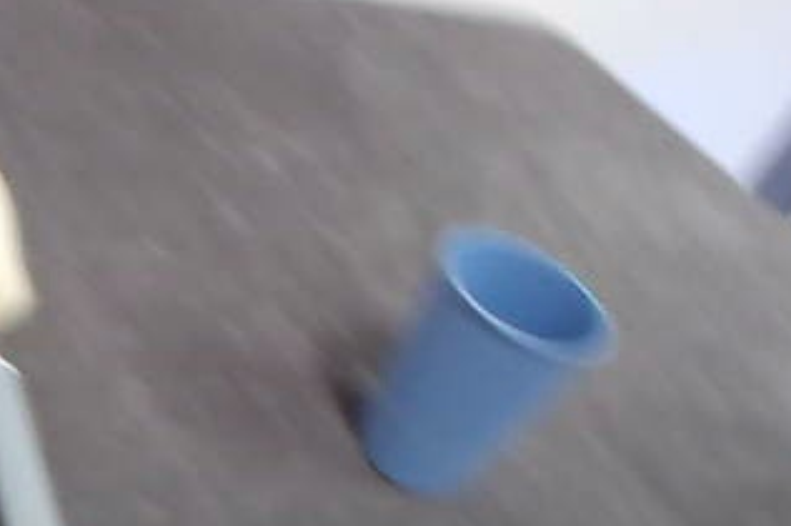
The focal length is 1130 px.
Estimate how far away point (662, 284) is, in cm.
81.6
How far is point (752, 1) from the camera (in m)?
1.281
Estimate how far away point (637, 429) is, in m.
0.657
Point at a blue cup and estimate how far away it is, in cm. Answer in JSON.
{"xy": [526, 349], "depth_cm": 45.4}
